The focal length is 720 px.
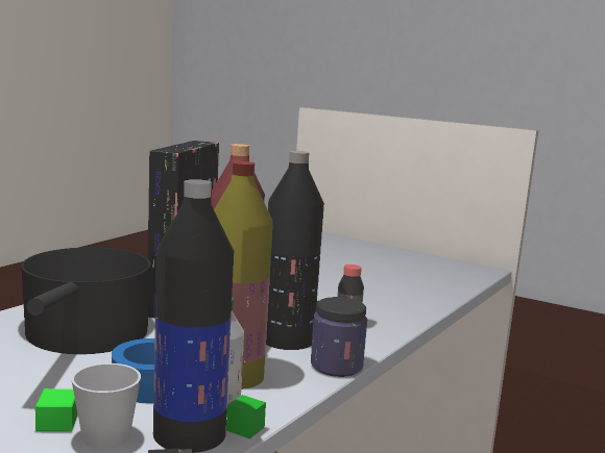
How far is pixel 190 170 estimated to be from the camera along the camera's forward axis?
122.5 cm

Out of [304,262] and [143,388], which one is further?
[304,262]

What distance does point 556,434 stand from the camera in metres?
2.717

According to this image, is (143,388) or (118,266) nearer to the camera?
(143,388)

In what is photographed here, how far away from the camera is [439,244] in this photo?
1.789 metres

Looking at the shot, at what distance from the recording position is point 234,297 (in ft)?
3.169

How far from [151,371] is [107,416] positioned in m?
0.127

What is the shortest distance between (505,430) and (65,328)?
2.084m

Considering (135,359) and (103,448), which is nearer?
(103,448)

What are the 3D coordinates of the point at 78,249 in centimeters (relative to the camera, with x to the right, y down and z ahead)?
(-38.5, 3.9, 122.4)

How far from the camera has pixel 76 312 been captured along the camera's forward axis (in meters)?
1.054

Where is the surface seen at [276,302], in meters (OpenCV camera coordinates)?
(-0.040, 0.120, 1.135)

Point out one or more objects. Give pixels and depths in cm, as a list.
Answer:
- jar [339,336]: 104.3 cm
- cube [245,417]: 86.7 cm
- cup [105,408]: 80.1 cm
- block [55,410]: 84.4 cm

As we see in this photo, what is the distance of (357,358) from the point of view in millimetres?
1062

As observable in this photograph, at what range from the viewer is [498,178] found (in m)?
1.688

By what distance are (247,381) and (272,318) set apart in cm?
16.3

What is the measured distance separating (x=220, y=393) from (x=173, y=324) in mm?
105

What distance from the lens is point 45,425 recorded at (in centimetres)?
84.6
